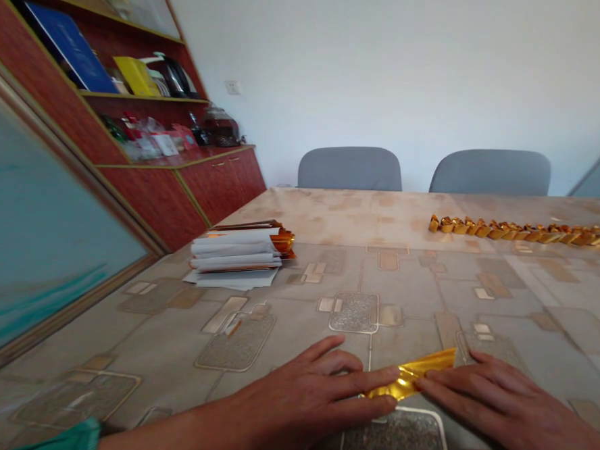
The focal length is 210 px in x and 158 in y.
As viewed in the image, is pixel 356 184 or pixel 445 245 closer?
pixel 445 245

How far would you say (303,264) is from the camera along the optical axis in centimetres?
40.4

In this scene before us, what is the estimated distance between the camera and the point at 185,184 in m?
1.28

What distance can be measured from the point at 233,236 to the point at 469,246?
0.46 metres

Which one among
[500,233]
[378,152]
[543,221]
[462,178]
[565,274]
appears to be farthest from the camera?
[378,152]

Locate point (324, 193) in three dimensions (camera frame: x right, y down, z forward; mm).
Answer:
(91, -147, 755)

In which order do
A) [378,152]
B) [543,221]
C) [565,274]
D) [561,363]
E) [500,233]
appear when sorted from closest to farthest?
[561,363], [565,274], [500,233], [543,221], [378,152]

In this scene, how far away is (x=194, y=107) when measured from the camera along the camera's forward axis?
5.503 feet

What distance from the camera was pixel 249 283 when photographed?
0.38m

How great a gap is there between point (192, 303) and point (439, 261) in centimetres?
41.8

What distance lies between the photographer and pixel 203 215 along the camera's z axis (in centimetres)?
137.5

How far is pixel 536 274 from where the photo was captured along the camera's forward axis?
277 millimetres

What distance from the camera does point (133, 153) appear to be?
128.4 centimetres

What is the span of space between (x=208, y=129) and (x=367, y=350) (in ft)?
6.29

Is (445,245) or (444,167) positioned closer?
(445,245)

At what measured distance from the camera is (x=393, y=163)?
30.67 inches

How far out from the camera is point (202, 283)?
1.303 ft

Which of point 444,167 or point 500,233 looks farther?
point 444,167

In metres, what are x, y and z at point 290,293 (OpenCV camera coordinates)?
(-0.012, 0.142, 0.344)

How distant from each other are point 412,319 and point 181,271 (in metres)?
0.40

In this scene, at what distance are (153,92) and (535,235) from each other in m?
1.87

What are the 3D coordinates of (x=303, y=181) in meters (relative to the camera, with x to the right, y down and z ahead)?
(0.019, -0.225, 0.852)

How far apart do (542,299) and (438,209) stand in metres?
0.38
